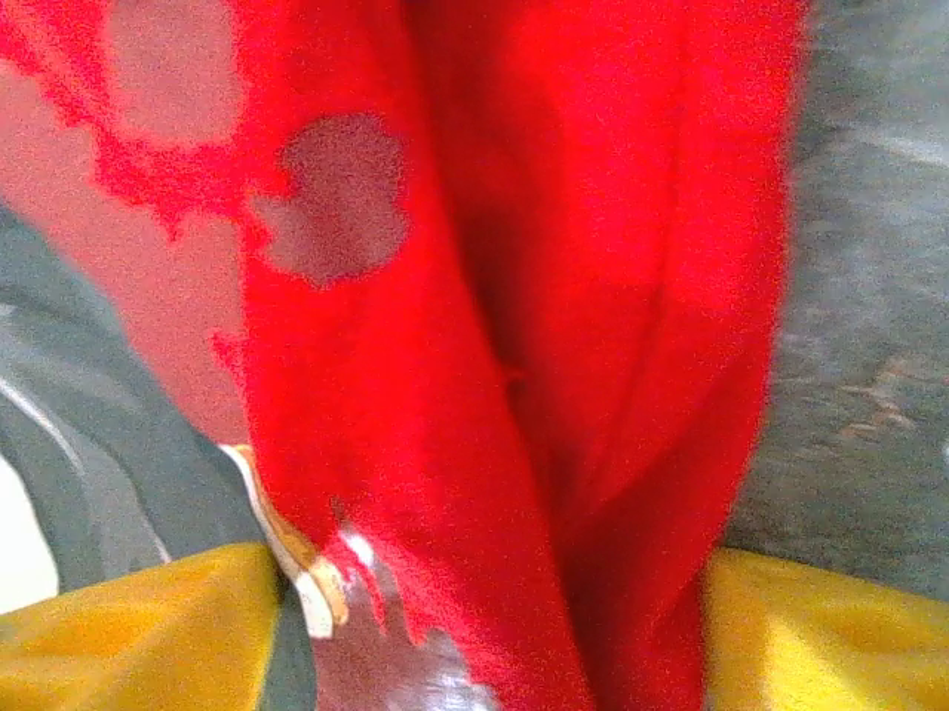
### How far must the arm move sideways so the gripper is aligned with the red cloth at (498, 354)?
right by 2 mm

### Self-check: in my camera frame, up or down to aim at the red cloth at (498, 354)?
up

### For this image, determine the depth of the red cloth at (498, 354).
~76 mm

